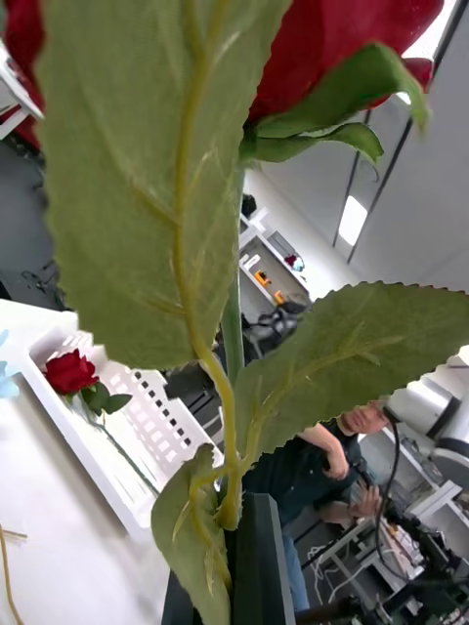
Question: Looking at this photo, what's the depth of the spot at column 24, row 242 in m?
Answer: About 3.41 m.

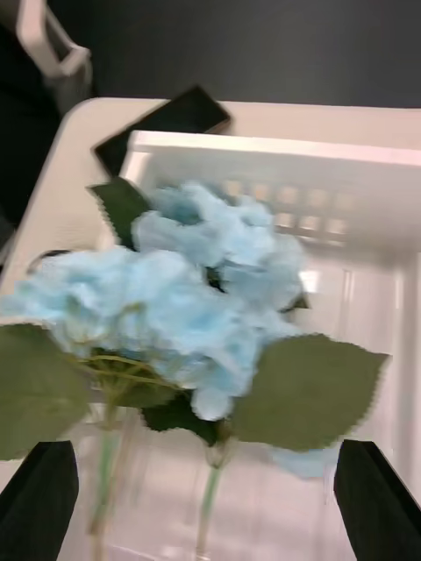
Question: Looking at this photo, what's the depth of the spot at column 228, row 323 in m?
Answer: About 0.22 m.

